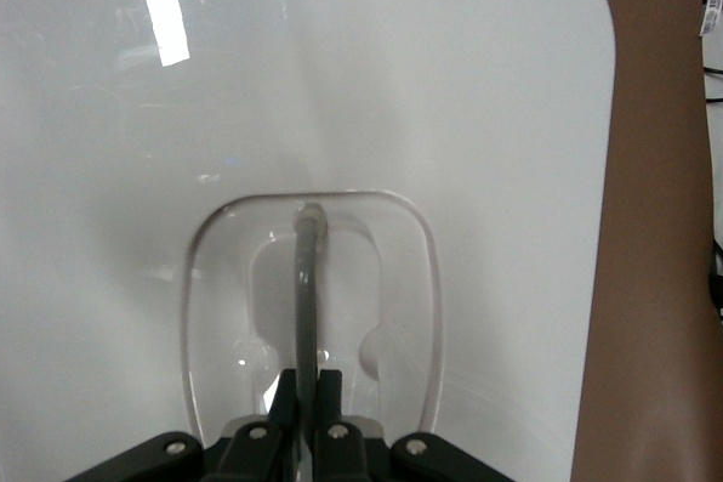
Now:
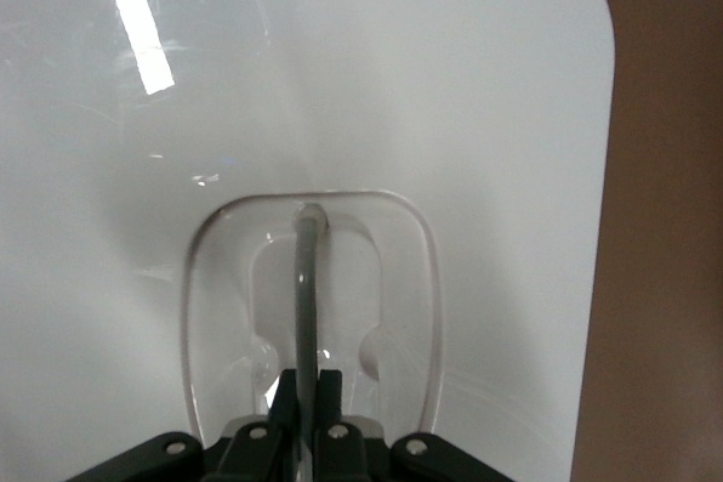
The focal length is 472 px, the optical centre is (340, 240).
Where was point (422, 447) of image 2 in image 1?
on the gripper
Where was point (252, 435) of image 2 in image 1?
on the gripper
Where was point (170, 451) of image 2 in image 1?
on the gripper
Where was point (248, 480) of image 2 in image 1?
on the gripper
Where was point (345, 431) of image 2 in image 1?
on the gripper
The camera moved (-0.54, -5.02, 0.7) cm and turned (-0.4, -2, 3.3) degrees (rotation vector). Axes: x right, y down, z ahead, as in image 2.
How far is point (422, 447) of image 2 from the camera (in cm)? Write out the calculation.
In image 1: it moves with the camera, so can't triangulate
Depth by eye: about 10.9 cm
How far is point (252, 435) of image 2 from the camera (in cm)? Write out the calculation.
In image 1: it moves with the camera, so can't triangulate
Depth by eye: about 11.8 cm
